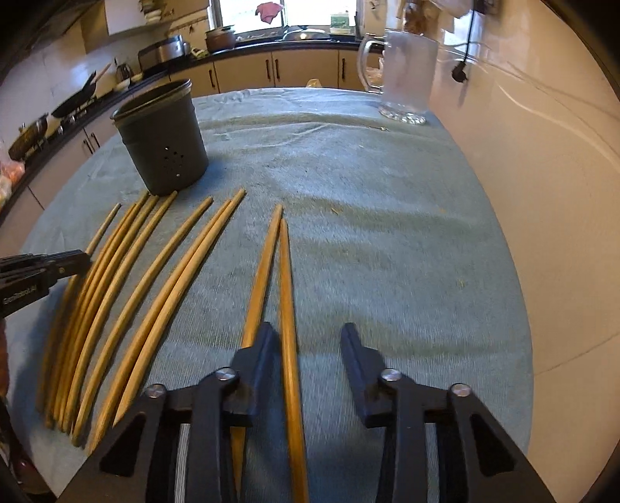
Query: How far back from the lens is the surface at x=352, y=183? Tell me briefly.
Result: Approximately 19.6 cm.
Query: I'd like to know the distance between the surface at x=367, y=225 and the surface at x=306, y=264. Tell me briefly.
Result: About 5.5 cm apart.
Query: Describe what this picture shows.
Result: A black gripper is over a table with a blue-grey cover, where wooden chopsticks lie near a dark pot and a clear glass mug, with kitchen counters behind.
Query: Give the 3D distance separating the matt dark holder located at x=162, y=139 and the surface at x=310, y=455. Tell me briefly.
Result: It comes to 24.5 cm.
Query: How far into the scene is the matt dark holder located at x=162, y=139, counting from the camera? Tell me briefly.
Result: 15.5 cm from the camera.
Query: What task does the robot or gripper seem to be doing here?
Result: It seems to be picking up chopsticks from the table, perhaps to put them in the dark holder.
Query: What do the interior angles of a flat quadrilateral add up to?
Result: They add up to 360 degrees.
